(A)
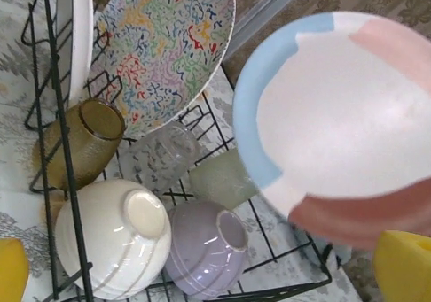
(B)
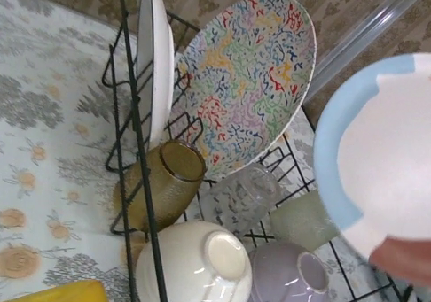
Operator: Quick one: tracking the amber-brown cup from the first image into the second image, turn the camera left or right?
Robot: Right
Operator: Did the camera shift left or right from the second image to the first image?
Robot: Right
